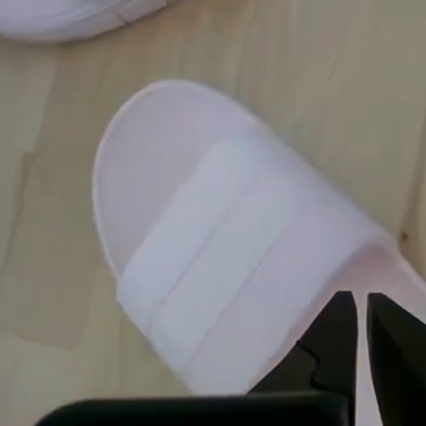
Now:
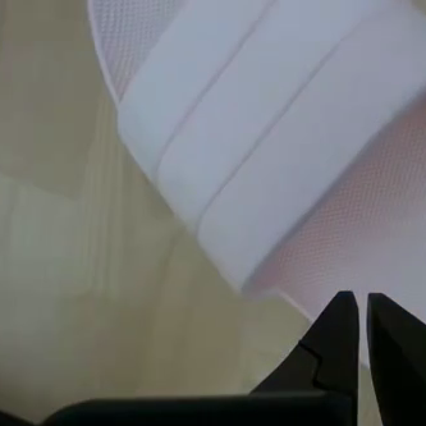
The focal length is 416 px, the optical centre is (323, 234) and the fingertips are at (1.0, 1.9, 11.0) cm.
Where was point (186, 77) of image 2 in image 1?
[171, 254]
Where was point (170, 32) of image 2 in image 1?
[158, 221]
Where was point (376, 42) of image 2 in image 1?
[309, 224]
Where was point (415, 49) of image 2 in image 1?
[337, 226]
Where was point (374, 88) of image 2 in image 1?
[311, 258]
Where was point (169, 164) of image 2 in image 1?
[162, 320]
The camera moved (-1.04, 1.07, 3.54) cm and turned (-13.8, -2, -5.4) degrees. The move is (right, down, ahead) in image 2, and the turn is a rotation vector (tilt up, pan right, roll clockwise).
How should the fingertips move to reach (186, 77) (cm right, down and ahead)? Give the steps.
Same point in image 1: (171, 254)
Lens distortion: small
Corrected for the turn = (171, 254) rotated by (13.8, 2, 5.4) degrees = (188, 139)
Parallax in y = 139 - 77 = 62 px
Pixels from centre = 139 - 234 = -95 px
Depth = (focal length * move down - pixels from centre * move ahead) / parallax = (416 * 1.07 - (-95) * 3.54) / 62 = (445.12 - (-336.3)) / 62 = 781.42 / 62 = 12.6 cm
Right of the camera = (x - centre x) * depth / focal length = (186 - 323) * 12.6 / 416 = -4.1 cm
Down from the camera = (y - centre y) * depth / focal length = (77 - 234) * 12.6 / 416 = -4.8 cm
From the fingertips = (right, down, depth) - fingertips = (-4.1, -4.8, 12.6) - (1.0, 1.9, 11.0) = (-5.1, -6.7, 1.6) cm
Between the fingers? no
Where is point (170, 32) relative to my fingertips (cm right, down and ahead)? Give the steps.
Same point in image 1: (158, 221)
Lens distortion: small
Corrected for the turn = (158, 221) rotated by (13.8, 2, 5.4) degrees = (175, 103)
Parallax in y = 103 - 32 = 71 px
Pixels from centre = 103 - 234 = -131 px
Depth = (focal length * move down - pixels from centre * move ahead) / parallax = (416 * 1.07 - (-131) * 3.54) / 71 = (445.12 - (-463.74)) / 71 = 908.86 / 71 = 12.8 cm
Right of the camera = (x - centre x) * depth / focal length = (170 - 323) * 12.8 / 416 = -4.7 cm
Down from the camera = (y - centre y) * depth / focal length = (32 - 234) * 12.8 / 416 = -6.2 cm
From the fingertips = (right, down, depth) - fingertips = (-4.7, -6.2, 12.8) - (1.0, 1.9, 11.0) = (-5.7, -8.1, 1.8) cm
Between the fingers? no
